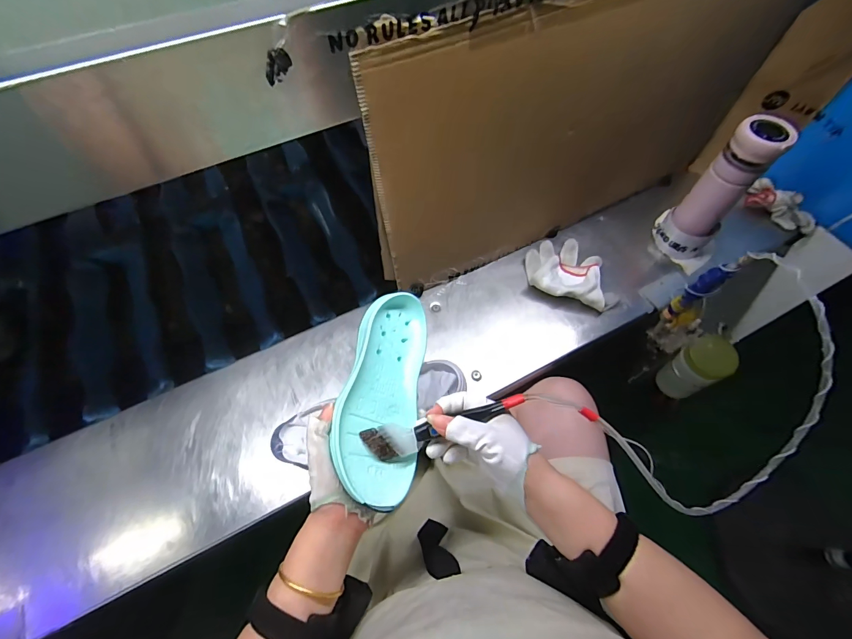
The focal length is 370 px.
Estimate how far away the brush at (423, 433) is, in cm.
37.4
